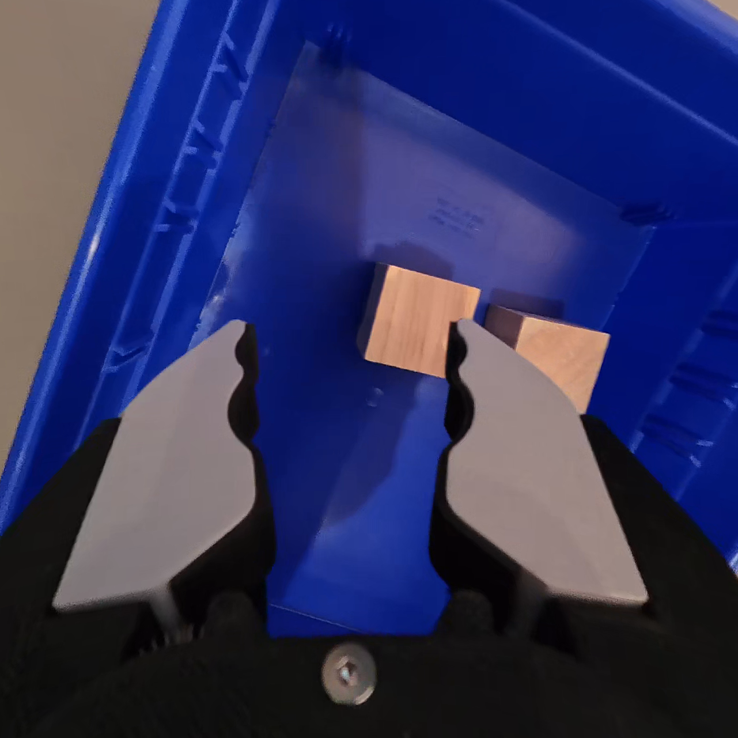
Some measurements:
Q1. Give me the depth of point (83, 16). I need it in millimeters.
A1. about 177 millimeters

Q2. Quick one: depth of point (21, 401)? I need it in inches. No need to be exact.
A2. about 8 inches

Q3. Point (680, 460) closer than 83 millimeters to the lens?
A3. no

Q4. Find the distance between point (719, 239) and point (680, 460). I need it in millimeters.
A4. about 93 millimeters

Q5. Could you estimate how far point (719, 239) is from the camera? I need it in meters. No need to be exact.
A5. about 0.19 meters

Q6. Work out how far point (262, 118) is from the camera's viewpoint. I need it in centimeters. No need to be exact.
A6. about 18 centimeters

